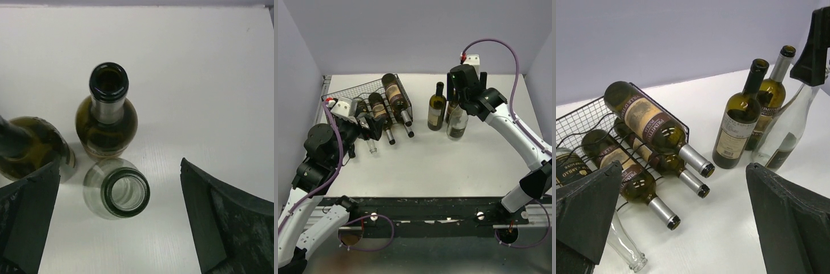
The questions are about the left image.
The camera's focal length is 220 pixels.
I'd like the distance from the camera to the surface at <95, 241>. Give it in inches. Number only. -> 15.7
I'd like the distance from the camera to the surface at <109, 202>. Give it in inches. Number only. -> 5.2
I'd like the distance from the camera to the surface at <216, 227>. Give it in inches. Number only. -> 3.6
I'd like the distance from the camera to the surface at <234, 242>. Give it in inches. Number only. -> 3.0
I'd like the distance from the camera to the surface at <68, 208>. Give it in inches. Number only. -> 15.9
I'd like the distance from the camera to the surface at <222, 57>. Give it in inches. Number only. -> 20.7
